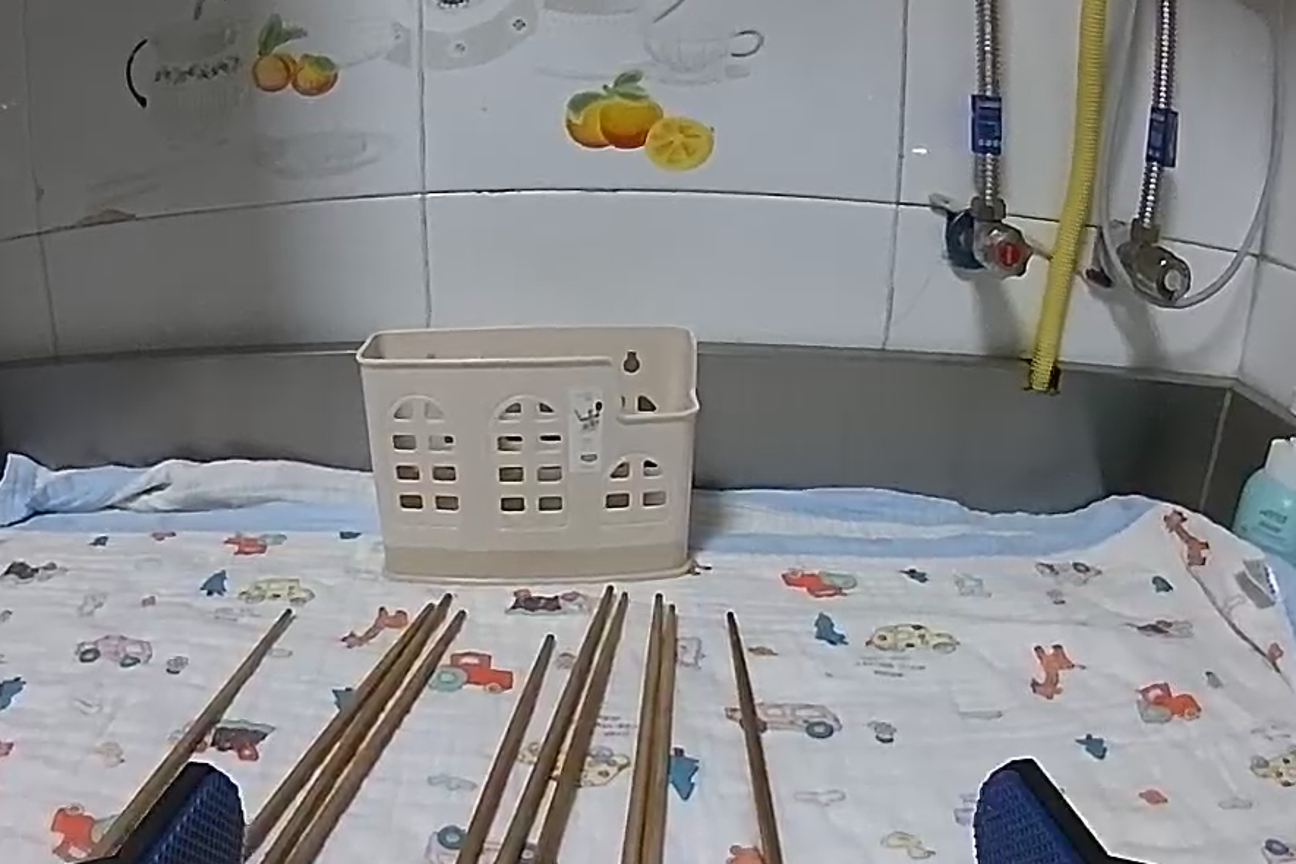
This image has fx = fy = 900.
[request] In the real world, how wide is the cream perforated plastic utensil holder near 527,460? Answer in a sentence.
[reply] The cream perforated plastic utensil holder near 527,460 is roughly 18.6 centimetres across.
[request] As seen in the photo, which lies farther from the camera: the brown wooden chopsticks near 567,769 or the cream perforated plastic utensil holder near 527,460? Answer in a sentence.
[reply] Comparing the cream perforated plastic utensil holder near 527,460 and the brown wooden chopsticks near 567,769, the more distant object is the cream perforated plastic utensil holder.
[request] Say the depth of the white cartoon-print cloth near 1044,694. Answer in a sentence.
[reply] The camera is separated from the white cartoon-print cloth near 1044,694 by 43.5 centimetres.
